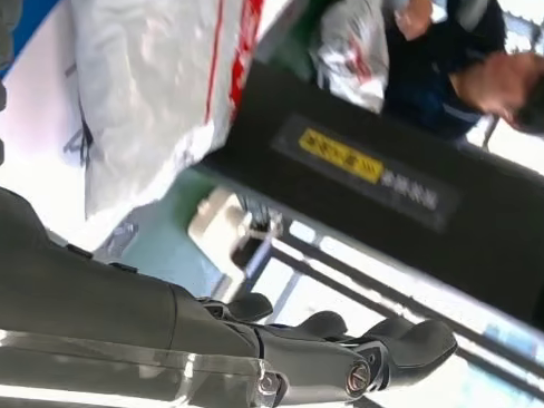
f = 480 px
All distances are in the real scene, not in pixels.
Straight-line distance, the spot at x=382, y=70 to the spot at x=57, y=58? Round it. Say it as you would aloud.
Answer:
twenty-nine inches
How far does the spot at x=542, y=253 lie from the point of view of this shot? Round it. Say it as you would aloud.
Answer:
eighteen inches
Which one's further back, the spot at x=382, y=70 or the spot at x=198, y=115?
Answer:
the spot at x=382, y=70
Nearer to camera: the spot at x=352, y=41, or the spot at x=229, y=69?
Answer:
the spot at x=229, y=69
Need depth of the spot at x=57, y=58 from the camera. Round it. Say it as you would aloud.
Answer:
fifteen inches
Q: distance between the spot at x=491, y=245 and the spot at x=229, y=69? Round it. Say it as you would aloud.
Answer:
twelve inches
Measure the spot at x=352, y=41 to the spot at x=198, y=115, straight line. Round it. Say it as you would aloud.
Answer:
twenty inches
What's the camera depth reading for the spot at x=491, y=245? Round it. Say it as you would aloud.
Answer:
nineteen inches
